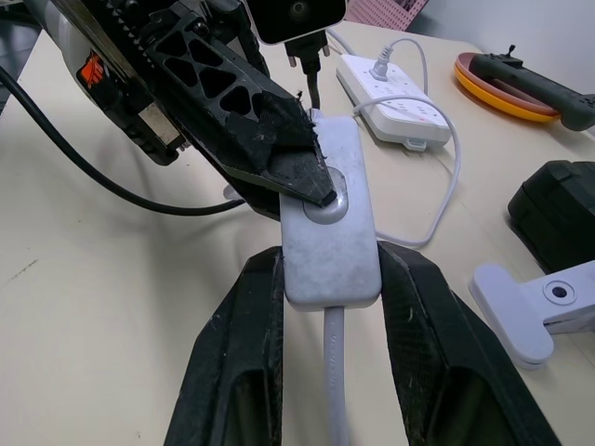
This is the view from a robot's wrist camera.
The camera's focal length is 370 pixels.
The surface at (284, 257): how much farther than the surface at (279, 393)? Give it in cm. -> 2.3 centimeters
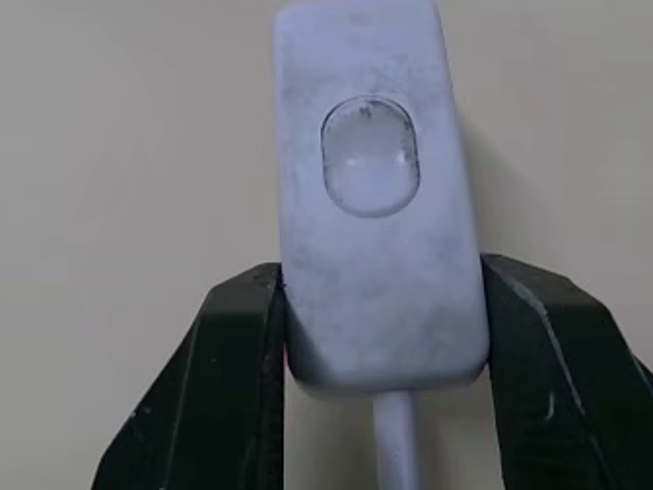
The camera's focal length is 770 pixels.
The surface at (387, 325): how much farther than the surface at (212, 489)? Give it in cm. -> 2.5 centimeters
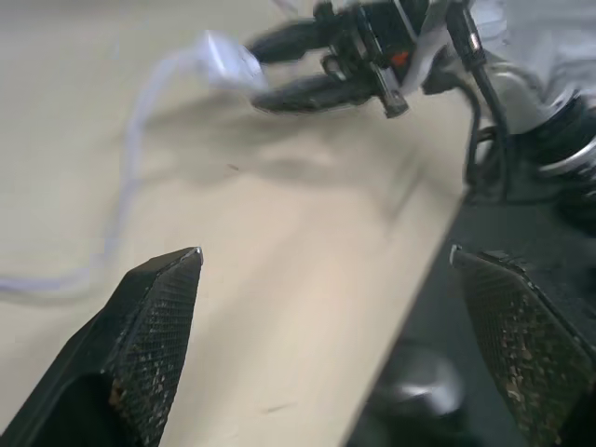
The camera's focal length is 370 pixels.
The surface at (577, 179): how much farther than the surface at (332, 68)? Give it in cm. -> 5.7 centimeters
